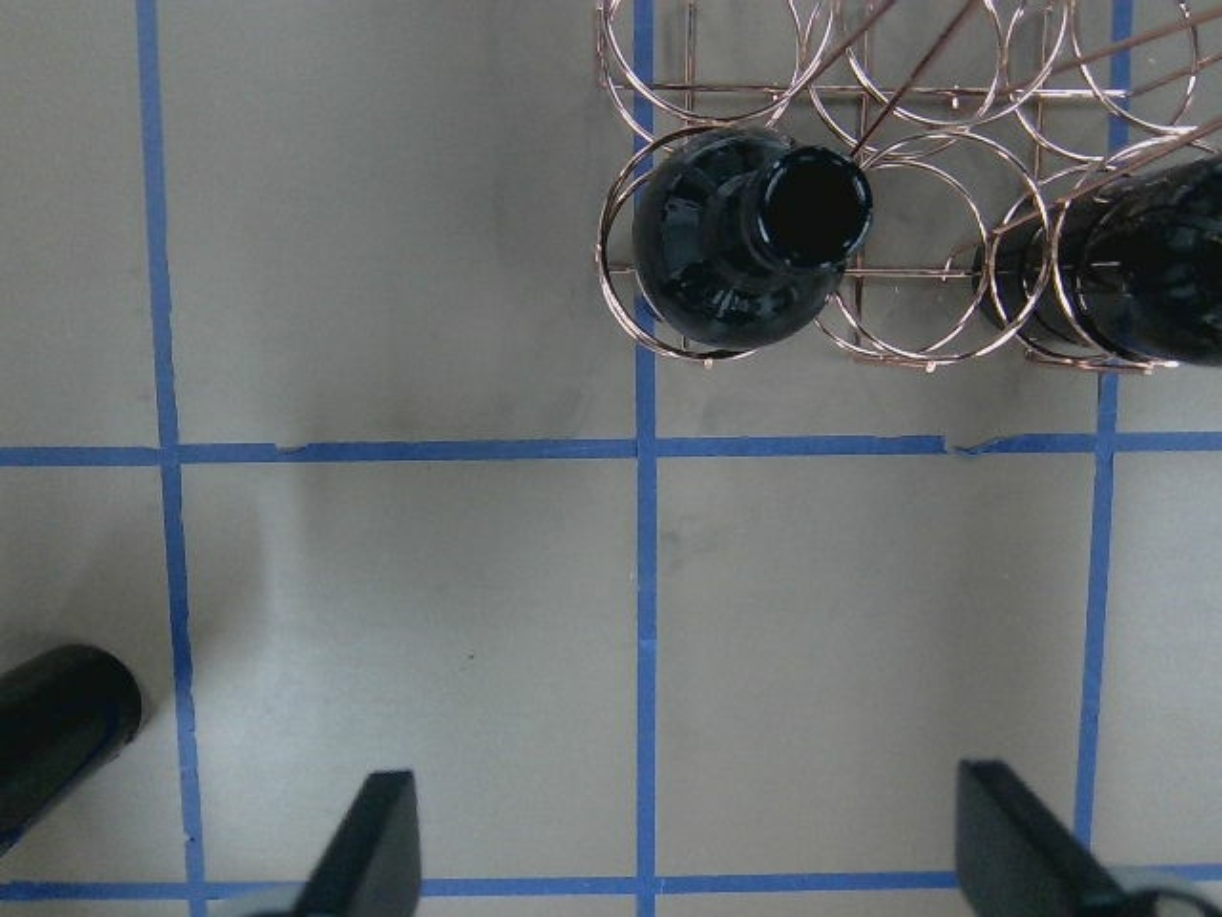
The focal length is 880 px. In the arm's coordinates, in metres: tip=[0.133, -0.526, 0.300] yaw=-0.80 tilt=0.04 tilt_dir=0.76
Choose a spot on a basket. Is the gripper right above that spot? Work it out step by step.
Basket: pixel (898, 115)
Where the gripper would land: (640, 540)
Offset right in the image ~ 0.130 m
Offset up in the image ~ 0.211 m
Image right, in the arm's axes = (cos(yaw), sin(yaw)) = (cos(-0.80), sin(-0.80)) = (0.697, -0.717)
Image up, in the arm's axes = (-sin(yaw), cos(yaw)) = (0.717, 0.697)
Move = offset right * image right + offset up * image up = 0.130 * (0.697, -0.717) + 0.211 * (0.717, 0.697) = (0.242, 0.054) m
New position = tip + move = (0.133, -0.526) + (0.242, 0.054) = (0.375, -0.472) m
Distance to move = sqrt(0.242**2 + 0.054**2) = 0.248 m
Lined up (within 0.02 m)? 0.248 >= 0.02, so no
